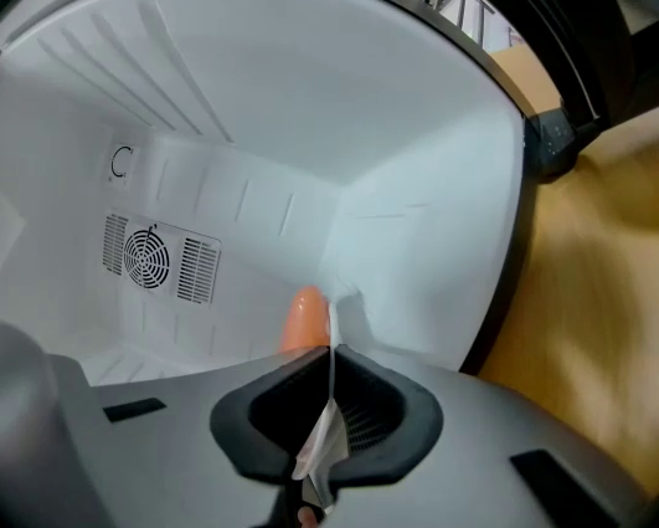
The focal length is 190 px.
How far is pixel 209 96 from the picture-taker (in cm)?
9.5

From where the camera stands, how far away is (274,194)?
0.758 ft

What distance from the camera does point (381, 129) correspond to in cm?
10.0

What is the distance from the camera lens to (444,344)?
72 millimetres

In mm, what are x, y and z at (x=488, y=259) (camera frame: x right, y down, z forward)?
(63, -1, 61)

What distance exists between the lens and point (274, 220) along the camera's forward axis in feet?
0.784

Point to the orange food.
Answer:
(304, 317)

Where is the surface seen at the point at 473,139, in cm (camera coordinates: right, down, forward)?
(6.9, -5.9, 6.5)

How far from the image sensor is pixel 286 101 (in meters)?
0.094

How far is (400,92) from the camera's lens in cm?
6.5

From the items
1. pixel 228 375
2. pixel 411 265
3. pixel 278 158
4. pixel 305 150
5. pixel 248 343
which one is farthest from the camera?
pixel 248 343

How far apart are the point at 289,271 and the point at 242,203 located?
4.37 inches

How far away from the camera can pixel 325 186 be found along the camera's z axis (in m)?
0.243

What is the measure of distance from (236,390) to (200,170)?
0.257 m

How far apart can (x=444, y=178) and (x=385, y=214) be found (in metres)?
0.055

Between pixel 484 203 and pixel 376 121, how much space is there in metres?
0.077

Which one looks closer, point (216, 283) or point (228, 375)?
point (228, 375)

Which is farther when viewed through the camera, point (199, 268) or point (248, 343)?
point (248, 343)
